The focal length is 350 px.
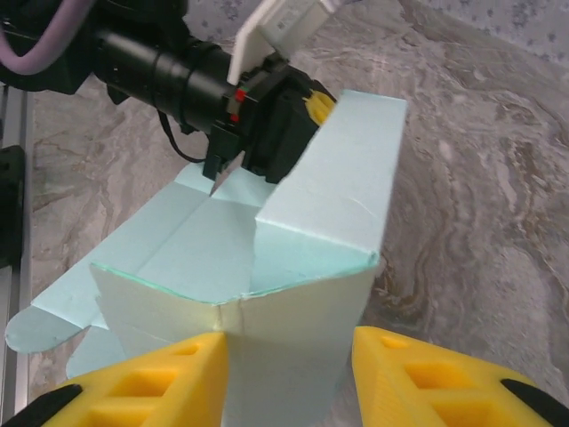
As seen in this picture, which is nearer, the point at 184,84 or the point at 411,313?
the point at 184,84

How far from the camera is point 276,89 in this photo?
213mm

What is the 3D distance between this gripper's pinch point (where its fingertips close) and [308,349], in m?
0.02

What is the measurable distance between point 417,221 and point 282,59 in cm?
19.6

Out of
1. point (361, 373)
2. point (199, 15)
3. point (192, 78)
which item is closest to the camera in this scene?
point (361, 373)

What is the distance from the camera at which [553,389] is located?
235mm

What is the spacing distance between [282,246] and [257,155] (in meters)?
0.14

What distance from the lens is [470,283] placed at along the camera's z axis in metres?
0.29

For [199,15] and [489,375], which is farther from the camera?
[199,15]

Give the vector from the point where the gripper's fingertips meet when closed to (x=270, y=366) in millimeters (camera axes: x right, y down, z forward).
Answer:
(-6, 11, 11)

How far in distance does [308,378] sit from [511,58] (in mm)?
591

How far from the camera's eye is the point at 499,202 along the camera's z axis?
1.122 ft

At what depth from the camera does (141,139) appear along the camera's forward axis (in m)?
0.45

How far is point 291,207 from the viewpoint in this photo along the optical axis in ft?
0.38

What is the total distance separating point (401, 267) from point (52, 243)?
34.4 cm

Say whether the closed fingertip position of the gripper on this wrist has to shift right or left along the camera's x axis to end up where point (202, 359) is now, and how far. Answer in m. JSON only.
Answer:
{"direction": "left", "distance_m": 0.019}

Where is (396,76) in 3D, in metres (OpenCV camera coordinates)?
(0.161, -0.200, 0.504)

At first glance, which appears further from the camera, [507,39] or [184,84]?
[507,39]

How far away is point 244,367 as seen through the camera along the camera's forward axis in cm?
10.0

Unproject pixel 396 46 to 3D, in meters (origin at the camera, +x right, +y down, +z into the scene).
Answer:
(0.180, -0.273, 0.564)

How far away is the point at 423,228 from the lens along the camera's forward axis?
329 mm

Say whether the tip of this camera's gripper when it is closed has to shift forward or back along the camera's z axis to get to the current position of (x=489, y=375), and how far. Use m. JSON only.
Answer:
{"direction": "back", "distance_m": 0.029}

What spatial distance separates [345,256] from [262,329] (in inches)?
1.26

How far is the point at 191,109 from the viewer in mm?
232

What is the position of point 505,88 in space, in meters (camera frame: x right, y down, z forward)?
(0.297, -0.169, 0.465)

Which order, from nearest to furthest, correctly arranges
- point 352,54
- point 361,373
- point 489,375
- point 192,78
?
point 489,375 < point 361,373 < point 192,78 < point 352,54

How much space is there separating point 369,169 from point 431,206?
233mm
